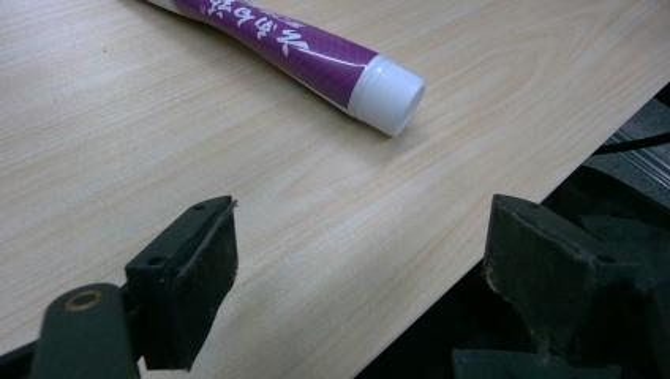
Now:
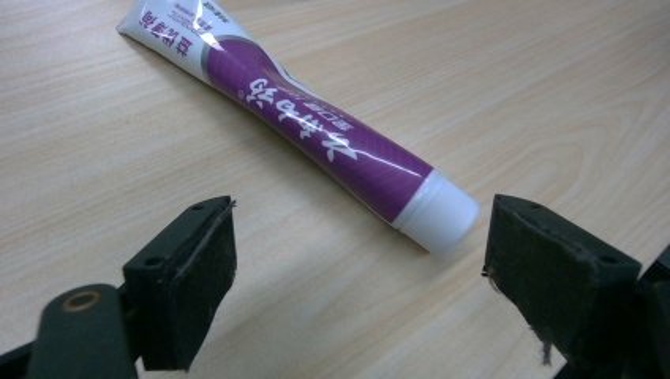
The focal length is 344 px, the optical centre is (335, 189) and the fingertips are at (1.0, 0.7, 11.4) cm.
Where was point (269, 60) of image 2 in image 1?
out of view
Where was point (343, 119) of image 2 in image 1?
[296, 21]
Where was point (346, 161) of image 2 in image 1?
[299, 52]
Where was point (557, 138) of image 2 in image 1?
[512, 46]
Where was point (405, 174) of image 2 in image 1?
[353, 59]
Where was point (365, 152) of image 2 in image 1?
[316, 43]
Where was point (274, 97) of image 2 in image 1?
[231, 6]
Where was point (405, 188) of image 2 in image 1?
[352, 69]
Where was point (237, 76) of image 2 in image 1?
out of view
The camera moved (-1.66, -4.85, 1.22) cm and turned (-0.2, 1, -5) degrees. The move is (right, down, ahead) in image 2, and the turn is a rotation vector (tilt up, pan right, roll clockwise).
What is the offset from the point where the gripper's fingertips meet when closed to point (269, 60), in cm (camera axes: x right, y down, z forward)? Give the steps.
In image 1: out of view, so can't triangulate
Depth by eye ≈ 15.9 cm
Right of the camera = (x - centre x) × depth / focal length = (269 - 335) × 15.9 / 344 = -3.1 cm
Down from the camera = (y - centre y) × depth / focal length = (60 - 189) × 15.9 / 344 = -6.0 cm
From the fingertips = (right, down, depth) - fingertips = (-3.1, -6.0, 15.9) - (1.0, 0.7, 11.4) = (-4.1, -6.7, 4.5) cm
Between the fingers? no
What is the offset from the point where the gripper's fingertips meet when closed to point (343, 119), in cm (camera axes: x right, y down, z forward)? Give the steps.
In image 1: (296, 21)
Lens distortion: small
With the camera's turn undone = (296, 21) rotated by (0.2, -1, 5) degrees = (305, 16)
Parallax in y = 16 - 119 = -103 px
Pixels from centre = 16 - 189 = -173 px
Depth = (focal length × move down - pixels from centre × move ahead) / parallax = (344 × (-4.85) - (-173) × 1.22) / (-103) = (-1668.4 - (-211.06)) / (-103) = -1457.34 / (-103) = 14.1 cm
Right of the camera = (x - centre x) × depth / focal length = (343 - 335) × 14.1 / 344 = 0.3 cm
Down from the camera = (y - centre y) × depth / focal length = (119 - 189) × 14.1 / 344 = -2.9 cm
From the fingertips = (right, down, depth) - fingertips = (0.3, -2.9, 14.1) - (1.0, 0.7, 11.4) = (-0.7, -3.6, 2.7) cm
Between the fingers? no
